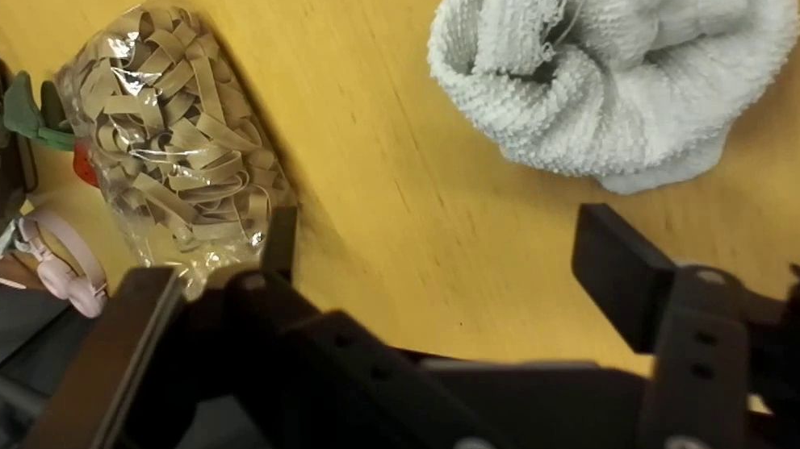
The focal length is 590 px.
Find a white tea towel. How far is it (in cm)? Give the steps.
Location: (614, 35)
Endpoints: (430, 36), (797, 36)
Span in the image = 797 − 430 = 367 px
Real span ≈ 13.4 cm
Depth = focal length × real span ÷ span in the image = 590 × 13.4 ÷ 367 = 21.5 cm
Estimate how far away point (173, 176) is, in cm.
43.0
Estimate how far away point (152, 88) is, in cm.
40.8
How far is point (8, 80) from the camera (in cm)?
70.4
